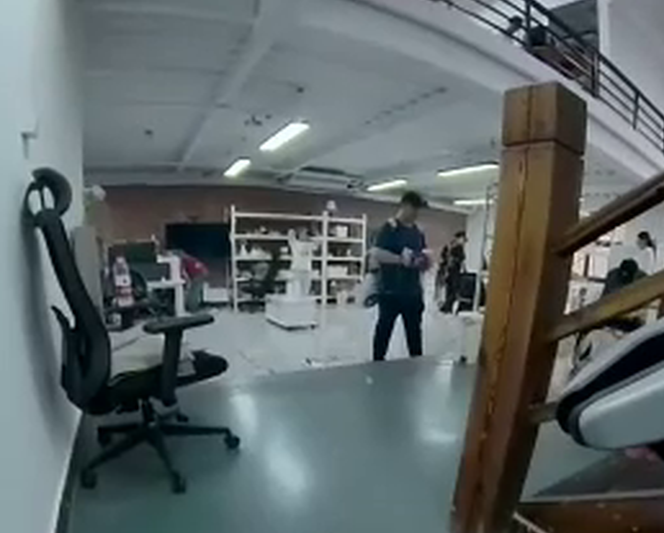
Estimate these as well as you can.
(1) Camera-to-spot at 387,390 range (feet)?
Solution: 8.1
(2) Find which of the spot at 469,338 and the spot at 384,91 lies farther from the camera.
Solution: spot at 384,91
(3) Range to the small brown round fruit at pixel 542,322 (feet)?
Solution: No small brown round fruit visible
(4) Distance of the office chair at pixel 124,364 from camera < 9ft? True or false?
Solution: True
